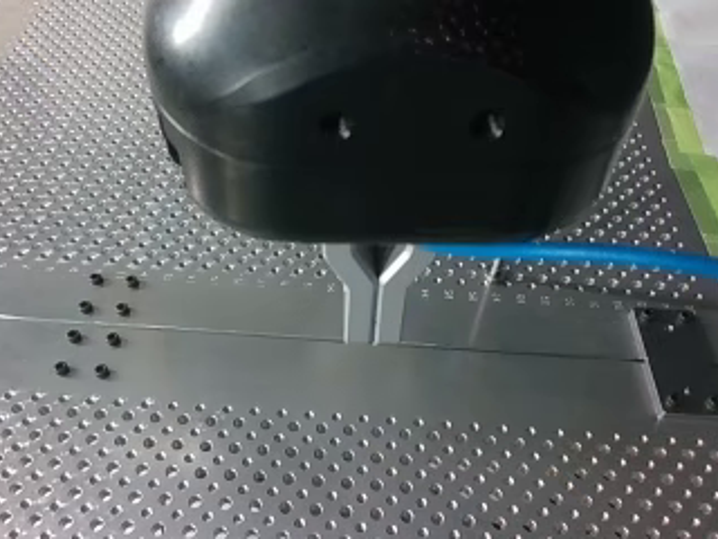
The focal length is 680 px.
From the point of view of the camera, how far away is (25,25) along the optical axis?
828mm

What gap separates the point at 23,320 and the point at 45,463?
5.28 inches

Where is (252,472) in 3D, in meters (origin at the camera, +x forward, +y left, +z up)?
(0.458, 0.073, -0.139)

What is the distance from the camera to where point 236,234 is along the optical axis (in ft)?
2.016

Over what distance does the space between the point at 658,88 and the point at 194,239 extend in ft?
1.824

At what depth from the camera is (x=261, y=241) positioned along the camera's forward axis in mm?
608

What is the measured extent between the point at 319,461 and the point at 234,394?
83 millimetres

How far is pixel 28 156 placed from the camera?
26.18 inches

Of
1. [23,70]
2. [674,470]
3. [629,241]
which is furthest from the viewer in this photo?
[23,70]

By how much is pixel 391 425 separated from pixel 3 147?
483 millimetres

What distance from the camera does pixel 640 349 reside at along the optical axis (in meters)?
0.550

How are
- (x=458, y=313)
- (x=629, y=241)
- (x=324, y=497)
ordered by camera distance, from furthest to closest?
(x=629, y=241) > (x=458, y=313) > (x=324, y=497)

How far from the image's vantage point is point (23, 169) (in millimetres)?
653

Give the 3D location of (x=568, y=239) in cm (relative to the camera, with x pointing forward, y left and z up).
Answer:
(62.8, -18.9, 2.7)

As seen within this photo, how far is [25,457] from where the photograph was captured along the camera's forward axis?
45.6cm

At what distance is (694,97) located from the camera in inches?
31.53

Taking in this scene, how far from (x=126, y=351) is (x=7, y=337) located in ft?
0.310

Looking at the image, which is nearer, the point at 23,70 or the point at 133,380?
the point at 133,380

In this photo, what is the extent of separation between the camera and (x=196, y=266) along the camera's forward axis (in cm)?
58.3

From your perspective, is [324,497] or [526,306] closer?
[324,497]

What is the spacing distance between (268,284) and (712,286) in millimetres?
381

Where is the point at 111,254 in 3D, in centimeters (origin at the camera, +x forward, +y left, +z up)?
(58.5, 21.6, 1.3)
